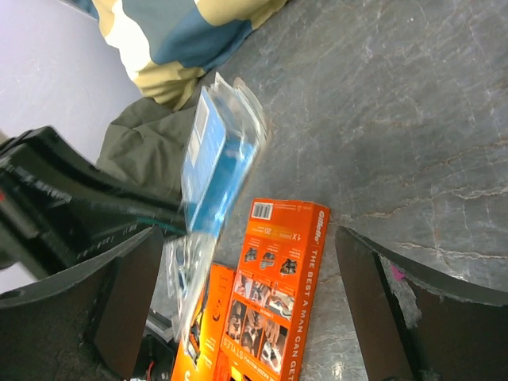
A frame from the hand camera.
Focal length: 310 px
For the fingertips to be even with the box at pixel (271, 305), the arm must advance 1 inch.
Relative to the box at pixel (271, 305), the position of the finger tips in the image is higher.
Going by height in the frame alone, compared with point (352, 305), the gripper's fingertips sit higher.
